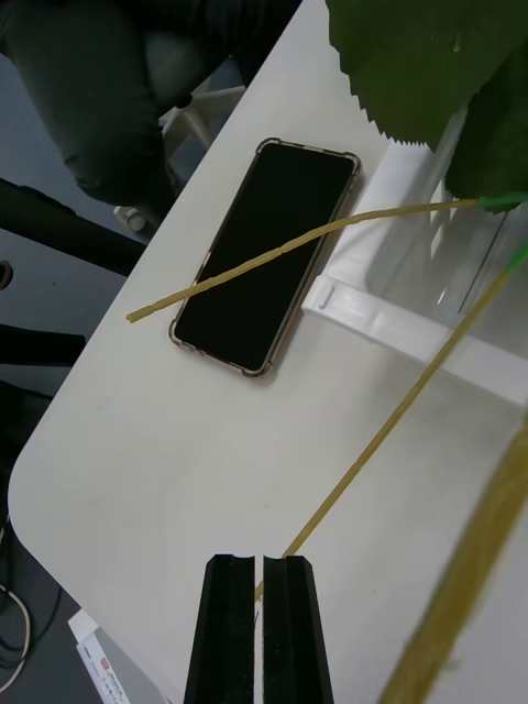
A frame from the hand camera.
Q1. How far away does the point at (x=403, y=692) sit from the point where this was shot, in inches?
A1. 9.0 in

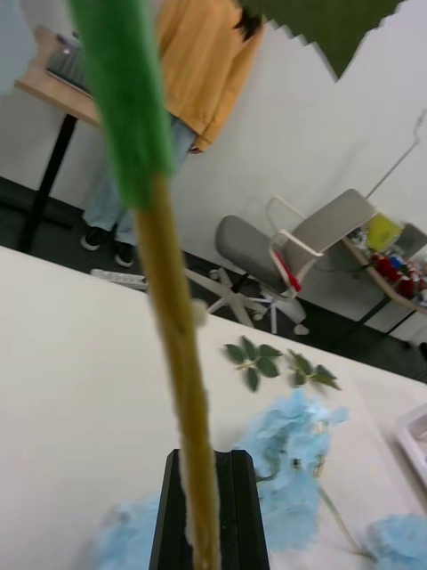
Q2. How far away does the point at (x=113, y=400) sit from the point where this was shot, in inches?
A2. 16.1 in

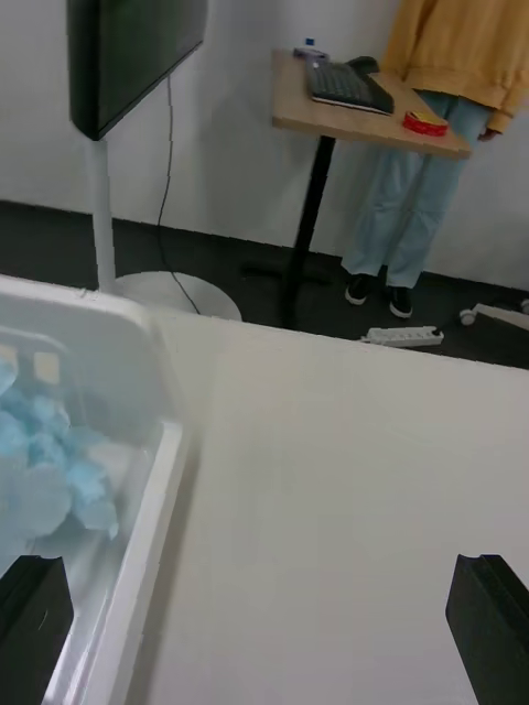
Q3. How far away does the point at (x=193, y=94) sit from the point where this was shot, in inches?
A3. 62.9 in

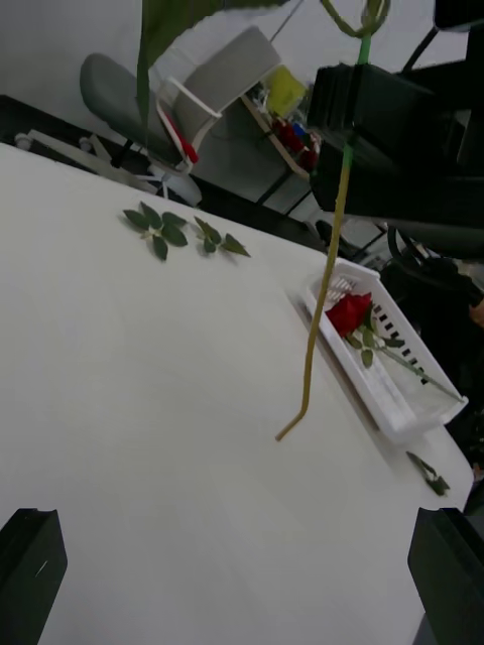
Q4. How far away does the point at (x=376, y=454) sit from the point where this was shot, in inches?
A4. 26.8 in

